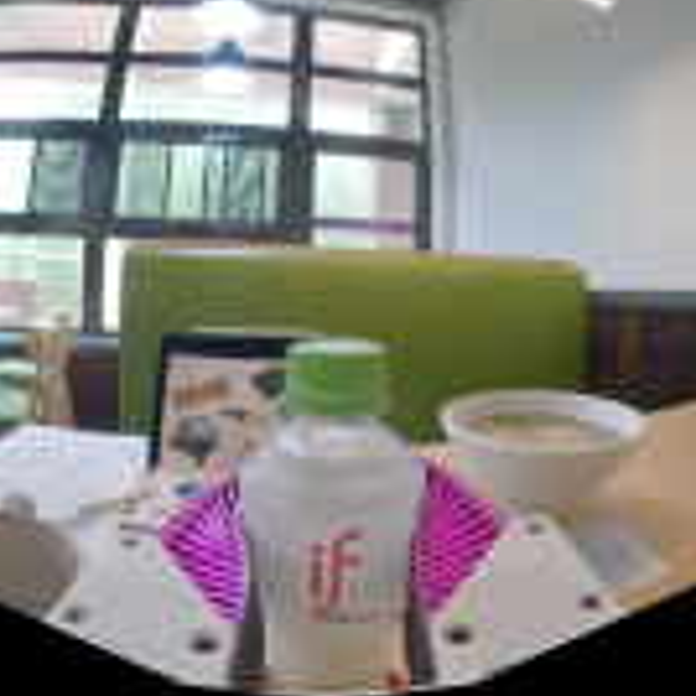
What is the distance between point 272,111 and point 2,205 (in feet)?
6.65

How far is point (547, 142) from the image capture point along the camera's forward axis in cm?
183.6

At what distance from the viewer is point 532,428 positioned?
1.403ft

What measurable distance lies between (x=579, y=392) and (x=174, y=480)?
1.22 m

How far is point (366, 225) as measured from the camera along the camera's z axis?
3.10 metres

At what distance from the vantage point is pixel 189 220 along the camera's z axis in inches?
108.42

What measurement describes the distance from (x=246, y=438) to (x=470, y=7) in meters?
3.14

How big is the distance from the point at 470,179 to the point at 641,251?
5.082 feet

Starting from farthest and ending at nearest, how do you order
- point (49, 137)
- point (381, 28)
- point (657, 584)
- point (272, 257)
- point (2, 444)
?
point (381, 28) → point (49, 137) → point (272, 257) → point (2, 444) → point (657, 584)

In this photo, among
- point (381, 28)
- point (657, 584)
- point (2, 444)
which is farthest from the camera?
point (381, 28)

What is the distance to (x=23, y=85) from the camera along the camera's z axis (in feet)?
7.06

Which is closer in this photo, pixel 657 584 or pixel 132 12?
pixel 657 584

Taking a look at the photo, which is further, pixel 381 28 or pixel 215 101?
pixel 381 28

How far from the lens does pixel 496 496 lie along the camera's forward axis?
13.49 inches

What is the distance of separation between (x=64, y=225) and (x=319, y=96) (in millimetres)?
2002

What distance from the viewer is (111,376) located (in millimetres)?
2526

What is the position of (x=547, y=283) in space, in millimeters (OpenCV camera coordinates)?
(574, -172, 1206)

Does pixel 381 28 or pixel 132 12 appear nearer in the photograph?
pixel 132 12

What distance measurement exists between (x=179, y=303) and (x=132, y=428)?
1.139 ft

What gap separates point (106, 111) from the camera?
2445 mm

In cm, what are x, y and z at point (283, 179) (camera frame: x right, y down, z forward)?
(-43.3, -112.4, 287.8)

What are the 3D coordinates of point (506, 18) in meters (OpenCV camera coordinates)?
(0.936, -1.818, 1.950)

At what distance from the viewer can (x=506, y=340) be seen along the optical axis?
1.20 m
